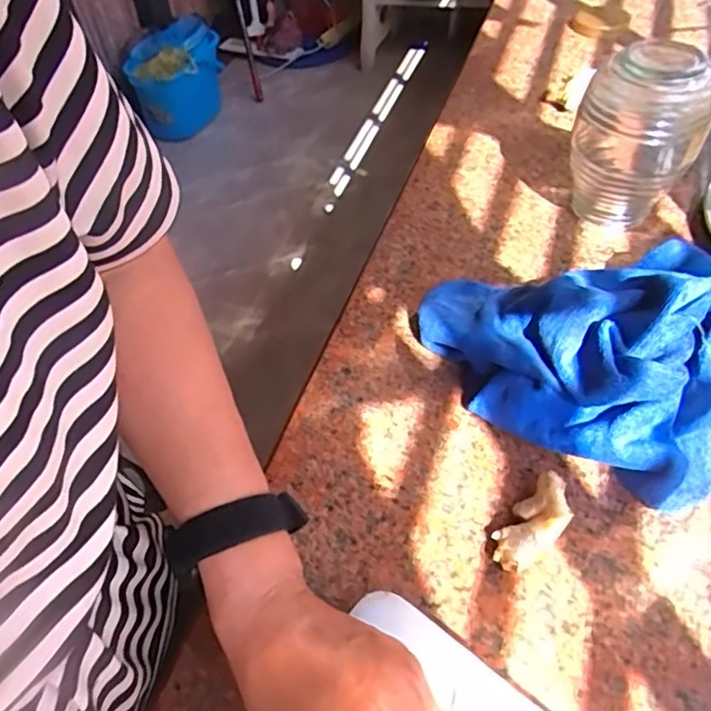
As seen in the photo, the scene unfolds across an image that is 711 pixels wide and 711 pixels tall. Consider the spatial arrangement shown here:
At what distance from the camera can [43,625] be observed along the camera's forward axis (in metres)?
0.223

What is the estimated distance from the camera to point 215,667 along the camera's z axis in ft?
1.130

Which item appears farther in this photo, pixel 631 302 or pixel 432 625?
pixel 631 302

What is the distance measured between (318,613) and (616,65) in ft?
1.557

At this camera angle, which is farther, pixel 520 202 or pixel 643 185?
pixel 520 202

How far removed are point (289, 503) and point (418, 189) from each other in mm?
411

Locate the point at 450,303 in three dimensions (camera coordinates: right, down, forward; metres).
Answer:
(0.075, -0.042, 0.495)

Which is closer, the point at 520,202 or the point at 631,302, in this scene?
the point at 631,302

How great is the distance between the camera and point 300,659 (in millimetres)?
271

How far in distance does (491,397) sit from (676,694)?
0.194 m

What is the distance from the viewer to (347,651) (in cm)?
27.6

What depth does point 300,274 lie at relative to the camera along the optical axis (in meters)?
1.825

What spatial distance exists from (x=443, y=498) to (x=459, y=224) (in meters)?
0.287

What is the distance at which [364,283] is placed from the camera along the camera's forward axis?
1.777 ft

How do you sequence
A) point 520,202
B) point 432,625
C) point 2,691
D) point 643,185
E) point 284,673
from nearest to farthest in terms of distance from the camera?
1. point 2,691
2. point 284,673
3. point 432,625
4. point 643,185
5. point 520,202

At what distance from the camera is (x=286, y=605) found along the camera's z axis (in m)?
0.290

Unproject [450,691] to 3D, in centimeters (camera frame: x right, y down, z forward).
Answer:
(4.8, 17.4, 32.1)

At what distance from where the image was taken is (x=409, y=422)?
0.450 meters

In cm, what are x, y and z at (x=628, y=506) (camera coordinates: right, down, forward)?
(17.5, 9.7, 41.1)

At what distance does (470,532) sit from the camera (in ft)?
1.309

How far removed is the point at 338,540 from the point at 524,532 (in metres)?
0.115

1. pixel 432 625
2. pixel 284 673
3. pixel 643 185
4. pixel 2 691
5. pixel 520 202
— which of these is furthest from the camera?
pixel 520 202

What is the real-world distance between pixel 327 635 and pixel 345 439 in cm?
17.3
